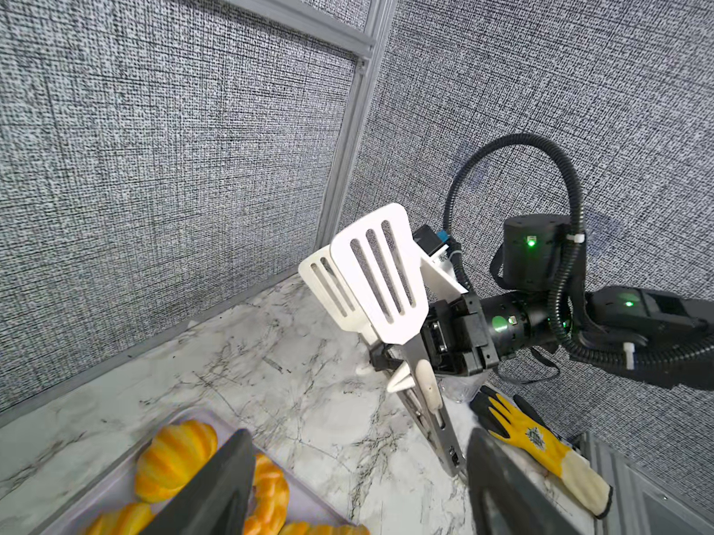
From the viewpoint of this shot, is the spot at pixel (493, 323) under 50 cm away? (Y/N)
Y
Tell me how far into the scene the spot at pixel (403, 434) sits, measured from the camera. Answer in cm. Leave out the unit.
48.5
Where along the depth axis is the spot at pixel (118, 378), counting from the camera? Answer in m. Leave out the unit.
0.412
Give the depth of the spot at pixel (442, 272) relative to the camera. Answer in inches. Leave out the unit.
10.6
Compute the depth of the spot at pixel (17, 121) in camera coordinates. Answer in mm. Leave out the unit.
279
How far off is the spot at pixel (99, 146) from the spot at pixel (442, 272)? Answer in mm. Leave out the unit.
398
